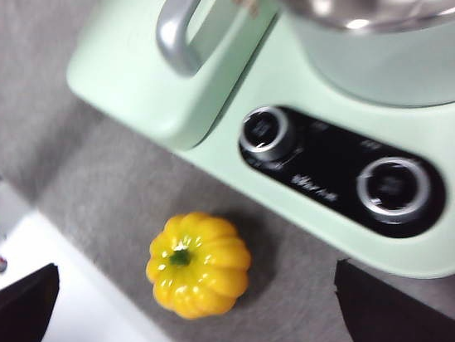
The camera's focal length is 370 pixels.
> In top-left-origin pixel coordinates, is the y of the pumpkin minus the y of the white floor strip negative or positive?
negative
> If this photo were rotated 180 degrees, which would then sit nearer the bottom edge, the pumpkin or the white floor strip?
the pumpkin
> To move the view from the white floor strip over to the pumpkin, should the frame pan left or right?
right
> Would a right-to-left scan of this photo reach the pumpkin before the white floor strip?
yes
